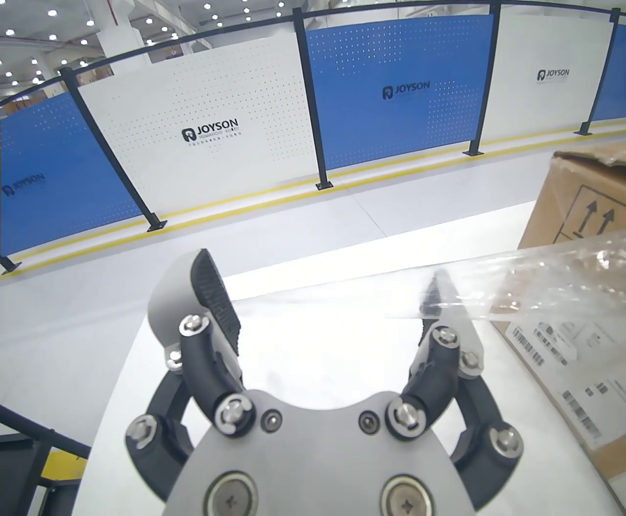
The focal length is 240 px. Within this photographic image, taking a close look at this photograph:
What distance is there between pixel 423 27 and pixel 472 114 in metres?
0.840

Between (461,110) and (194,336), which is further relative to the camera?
(461,110)

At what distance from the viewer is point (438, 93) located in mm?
1792

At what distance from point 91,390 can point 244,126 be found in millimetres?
1742

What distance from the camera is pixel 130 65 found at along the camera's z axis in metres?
1.310

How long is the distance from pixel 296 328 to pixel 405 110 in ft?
7.056

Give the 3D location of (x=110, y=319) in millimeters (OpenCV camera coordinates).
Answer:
(-1113, 326, 1197)

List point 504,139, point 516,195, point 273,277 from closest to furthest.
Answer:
1. point 273,277
2. point 516,195
3. point 504,139

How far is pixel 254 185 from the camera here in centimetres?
197.2

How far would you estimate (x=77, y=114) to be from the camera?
137.4 centimetres

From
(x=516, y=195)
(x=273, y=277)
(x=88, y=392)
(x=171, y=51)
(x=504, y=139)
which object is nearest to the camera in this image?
(x=273, y=277)

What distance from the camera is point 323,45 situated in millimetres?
1471

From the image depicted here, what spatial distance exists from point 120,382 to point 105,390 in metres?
0.992

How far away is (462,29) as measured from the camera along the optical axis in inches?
60.24

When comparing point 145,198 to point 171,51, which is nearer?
point 171,51

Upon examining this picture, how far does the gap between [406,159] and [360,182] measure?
52.1 centimetres

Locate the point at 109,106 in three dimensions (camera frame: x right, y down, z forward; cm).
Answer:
(-135.8, -98.8, 140.7)

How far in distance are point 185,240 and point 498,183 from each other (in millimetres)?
2399

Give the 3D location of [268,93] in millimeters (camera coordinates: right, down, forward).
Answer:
(-344, -1139, 1569)

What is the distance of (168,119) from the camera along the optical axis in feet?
5.018

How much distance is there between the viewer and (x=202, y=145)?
168.1 cm

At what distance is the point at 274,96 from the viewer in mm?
1590
